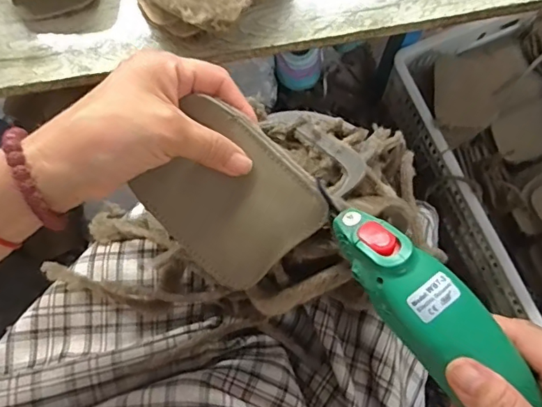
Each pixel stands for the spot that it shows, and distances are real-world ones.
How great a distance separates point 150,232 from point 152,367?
0.343 ft

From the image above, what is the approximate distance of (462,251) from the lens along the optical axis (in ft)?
2.957

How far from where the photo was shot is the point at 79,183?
257mm

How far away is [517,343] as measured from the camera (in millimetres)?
261

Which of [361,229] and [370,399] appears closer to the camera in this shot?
[361,229]

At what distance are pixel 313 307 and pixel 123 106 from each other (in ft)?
0.792

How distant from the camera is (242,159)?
0.296 m

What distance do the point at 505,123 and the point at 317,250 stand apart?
0.669 metres

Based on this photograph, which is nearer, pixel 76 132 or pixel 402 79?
pixel 76 132

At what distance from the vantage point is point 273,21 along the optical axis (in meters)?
0.445

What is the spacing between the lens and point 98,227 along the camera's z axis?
419 millimetres

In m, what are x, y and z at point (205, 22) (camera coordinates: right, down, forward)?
(-0.052, -0.146, 0.402)

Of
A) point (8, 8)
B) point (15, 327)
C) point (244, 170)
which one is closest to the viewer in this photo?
point (244, 170)

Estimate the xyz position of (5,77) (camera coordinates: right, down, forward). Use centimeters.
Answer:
(-23.4, -11.1, 44.0)

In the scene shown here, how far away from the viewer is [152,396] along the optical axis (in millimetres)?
358

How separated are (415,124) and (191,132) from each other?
0.668 meters

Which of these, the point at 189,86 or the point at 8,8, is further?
the point at 8,8

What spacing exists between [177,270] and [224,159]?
14.1 cm

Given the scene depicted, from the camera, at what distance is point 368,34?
44.9 cm

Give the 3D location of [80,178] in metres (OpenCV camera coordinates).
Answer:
(-0.097, -0.013, 0.254)

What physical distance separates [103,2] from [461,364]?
1.380 feet

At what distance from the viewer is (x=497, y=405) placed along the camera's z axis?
22.8 cm

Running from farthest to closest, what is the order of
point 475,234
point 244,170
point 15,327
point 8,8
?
1. point 475,234
2. point 8,8
3. point 15,327
4. point 244,170
